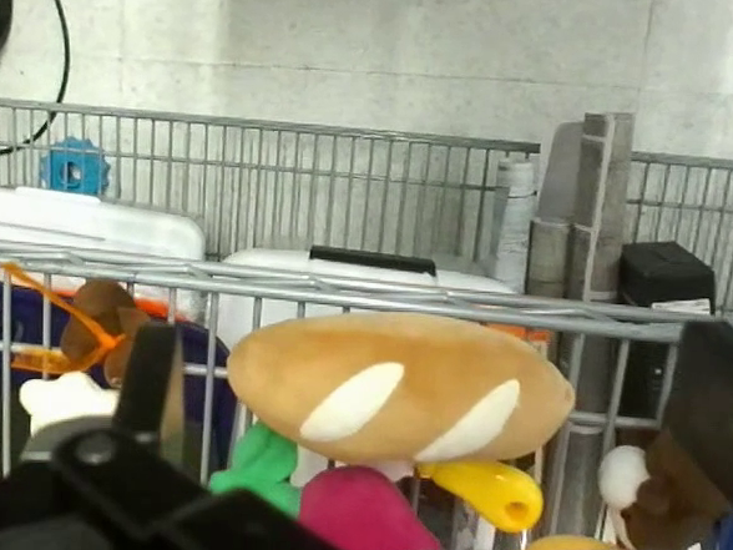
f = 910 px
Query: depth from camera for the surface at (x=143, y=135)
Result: 106.7 cm
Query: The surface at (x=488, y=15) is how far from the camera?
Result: 108.2 cm
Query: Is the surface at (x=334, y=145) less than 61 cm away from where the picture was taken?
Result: No
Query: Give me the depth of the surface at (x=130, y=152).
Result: 105.9 cm
